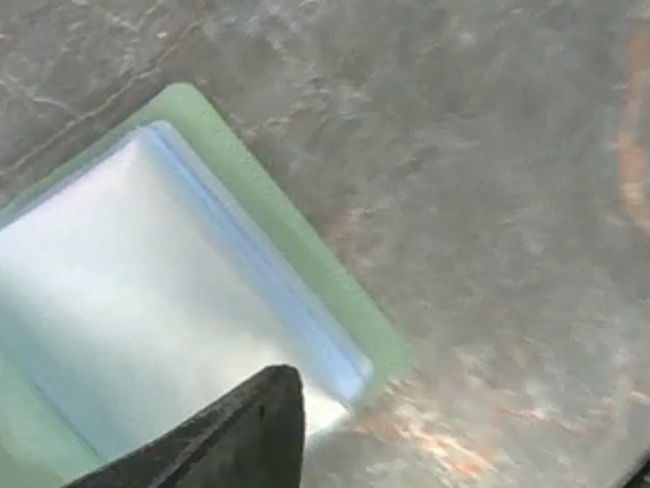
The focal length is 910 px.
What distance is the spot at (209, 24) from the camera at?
28.3 cm
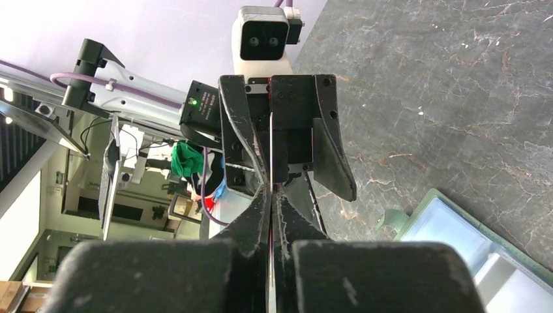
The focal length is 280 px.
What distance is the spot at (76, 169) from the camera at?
411.4 cm
